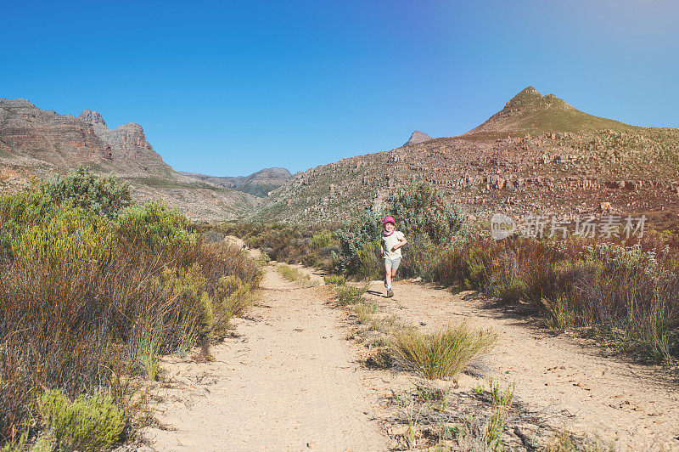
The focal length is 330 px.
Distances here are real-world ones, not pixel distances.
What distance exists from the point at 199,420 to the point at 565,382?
345cm

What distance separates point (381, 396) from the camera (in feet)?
10.6

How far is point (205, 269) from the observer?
695 centimetres

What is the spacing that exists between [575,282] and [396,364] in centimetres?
336

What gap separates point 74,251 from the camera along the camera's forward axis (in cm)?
347

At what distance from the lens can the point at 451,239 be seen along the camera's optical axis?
12.1 m

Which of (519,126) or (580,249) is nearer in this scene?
(580,249)

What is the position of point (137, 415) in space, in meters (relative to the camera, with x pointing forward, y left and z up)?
(2.55, 1.55, -1.45)

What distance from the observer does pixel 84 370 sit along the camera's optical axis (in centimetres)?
270

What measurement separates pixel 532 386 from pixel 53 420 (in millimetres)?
3817

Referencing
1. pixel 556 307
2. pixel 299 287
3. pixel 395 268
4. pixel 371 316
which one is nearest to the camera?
pixel 556 307

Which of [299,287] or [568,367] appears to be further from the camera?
[299,287]

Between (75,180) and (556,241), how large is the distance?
47.2 ft

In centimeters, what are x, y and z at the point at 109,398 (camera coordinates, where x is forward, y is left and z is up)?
(232, 160, -120)

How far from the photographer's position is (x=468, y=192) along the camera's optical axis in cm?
4350

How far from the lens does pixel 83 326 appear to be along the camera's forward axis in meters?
3.09

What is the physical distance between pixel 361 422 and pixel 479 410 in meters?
0.97

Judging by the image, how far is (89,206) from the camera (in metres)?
11.0

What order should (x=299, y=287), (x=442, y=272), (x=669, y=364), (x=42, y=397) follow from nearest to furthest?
(x=42, y=397) < (x=669, y=364) < (x=442, y=272) < (x=299, y=287)

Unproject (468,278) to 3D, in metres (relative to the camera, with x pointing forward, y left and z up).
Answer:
(8.66, -3.37, -1.36)

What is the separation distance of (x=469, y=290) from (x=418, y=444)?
6.66m

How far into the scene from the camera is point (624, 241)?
6414 millimetres

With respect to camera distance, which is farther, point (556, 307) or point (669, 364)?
point (556, 307)
